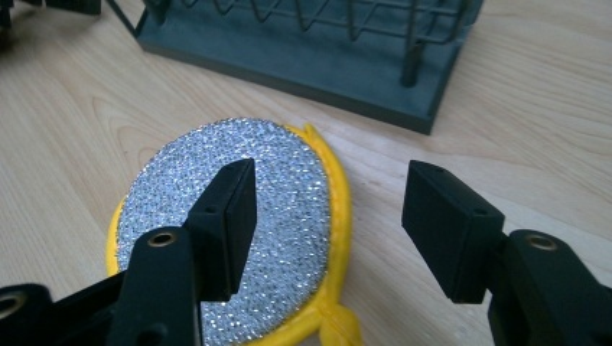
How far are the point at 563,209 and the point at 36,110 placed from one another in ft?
1.156

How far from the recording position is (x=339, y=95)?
17.9 centimetres

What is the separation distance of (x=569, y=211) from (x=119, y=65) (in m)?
0.310

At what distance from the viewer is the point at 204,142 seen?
0.168m

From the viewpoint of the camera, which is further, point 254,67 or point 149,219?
point 254,67

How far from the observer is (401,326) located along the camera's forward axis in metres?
0.133

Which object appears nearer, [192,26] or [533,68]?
[533,68]

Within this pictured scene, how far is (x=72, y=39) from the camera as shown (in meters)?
0.281

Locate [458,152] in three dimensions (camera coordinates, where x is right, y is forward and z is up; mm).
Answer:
(80, 164, 11)

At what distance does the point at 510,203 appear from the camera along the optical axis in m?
0.148

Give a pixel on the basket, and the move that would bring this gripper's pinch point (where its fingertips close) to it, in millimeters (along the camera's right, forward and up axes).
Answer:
(302,43), offset (-11, 80, 86)

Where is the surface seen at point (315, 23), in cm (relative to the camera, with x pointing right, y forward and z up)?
(0.6, 19.3, 9.2)

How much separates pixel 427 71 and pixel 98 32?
28.4 centimetres

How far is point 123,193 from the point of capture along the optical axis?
19.3 centimetres

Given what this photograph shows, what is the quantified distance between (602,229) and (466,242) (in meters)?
0.114

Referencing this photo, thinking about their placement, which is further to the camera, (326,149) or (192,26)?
(192,26)

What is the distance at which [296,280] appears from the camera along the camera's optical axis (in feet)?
0.428

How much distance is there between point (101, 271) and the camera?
0.561 ft
